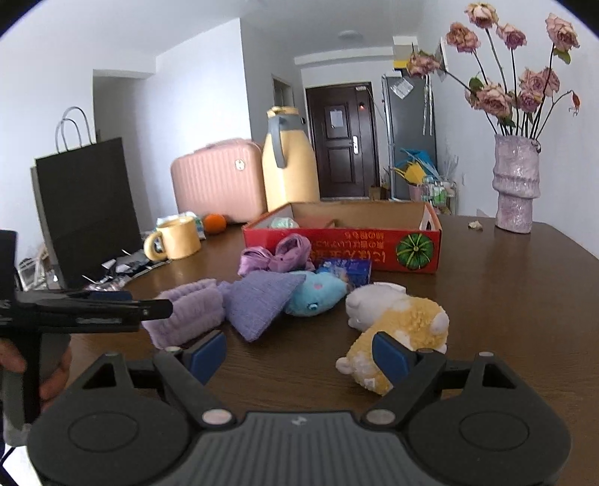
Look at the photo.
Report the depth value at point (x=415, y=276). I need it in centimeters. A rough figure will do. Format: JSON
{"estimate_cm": 40}

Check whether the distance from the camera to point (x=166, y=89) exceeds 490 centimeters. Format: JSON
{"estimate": false}

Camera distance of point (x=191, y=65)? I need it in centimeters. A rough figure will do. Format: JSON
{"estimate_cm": 251}

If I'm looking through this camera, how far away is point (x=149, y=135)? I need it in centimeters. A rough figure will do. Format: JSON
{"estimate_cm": 307}

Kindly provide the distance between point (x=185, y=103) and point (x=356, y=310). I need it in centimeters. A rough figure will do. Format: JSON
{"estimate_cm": 353}

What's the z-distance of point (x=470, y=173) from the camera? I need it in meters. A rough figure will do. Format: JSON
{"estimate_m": 1.51}

